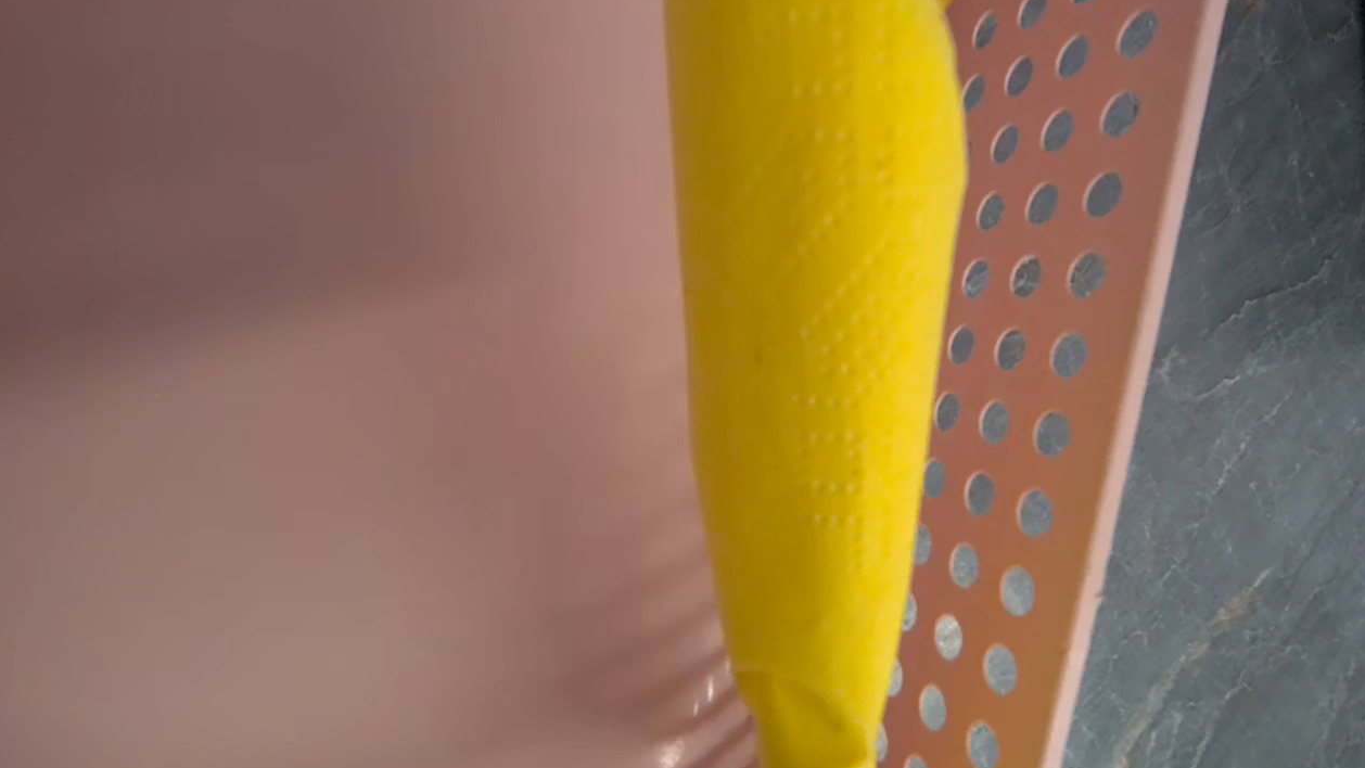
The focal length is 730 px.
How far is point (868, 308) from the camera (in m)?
0.068
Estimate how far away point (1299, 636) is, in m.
0.306
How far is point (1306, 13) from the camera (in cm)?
26.5
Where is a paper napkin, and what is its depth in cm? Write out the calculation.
Pixel: (811, 277)
Opposite edges: (684, 308), (949, 291)
Size in the image = sqrt((949 - 684)^2 + (308 - 291)^2) = 266 px
True size ≈ 2.6 cm
Distance = focal length * true size / size in the image = 730 * 2.6 / 266 = 7.1 cm
